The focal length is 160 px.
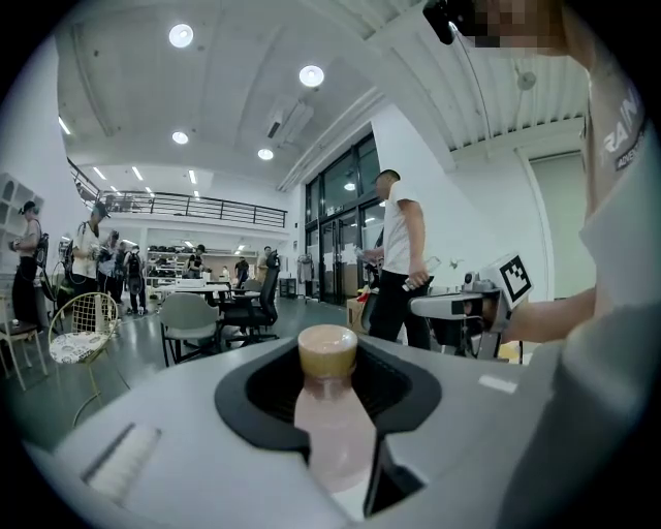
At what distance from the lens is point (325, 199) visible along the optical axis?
5022 millimetres

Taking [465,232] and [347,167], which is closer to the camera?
[465,232]

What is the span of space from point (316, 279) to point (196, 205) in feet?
16.293

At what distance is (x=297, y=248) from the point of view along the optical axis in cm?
552.6

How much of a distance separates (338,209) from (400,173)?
2.029 m

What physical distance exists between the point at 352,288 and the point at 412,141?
3461 millimetres

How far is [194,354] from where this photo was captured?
1213 millimetres

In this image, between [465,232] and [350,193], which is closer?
[465,232]

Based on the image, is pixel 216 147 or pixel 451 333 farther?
pixel 216 147

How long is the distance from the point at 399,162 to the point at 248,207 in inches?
206.92

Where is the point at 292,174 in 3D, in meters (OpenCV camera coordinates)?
(-1.346, -3.358, 5.399)

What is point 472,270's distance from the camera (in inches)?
65.51

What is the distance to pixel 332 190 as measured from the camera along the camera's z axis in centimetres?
478.7

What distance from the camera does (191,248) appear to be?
4.308 m

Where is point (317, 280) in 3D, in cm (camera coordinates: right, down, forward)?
(-34.3, 59.3, 498.1)

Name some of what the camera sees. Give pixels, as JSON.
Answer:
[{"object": "bottle", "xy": [328, 412]}]

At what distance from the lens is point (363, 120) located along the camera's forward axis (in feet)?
10.542

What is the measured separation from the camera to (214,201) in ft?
15.200
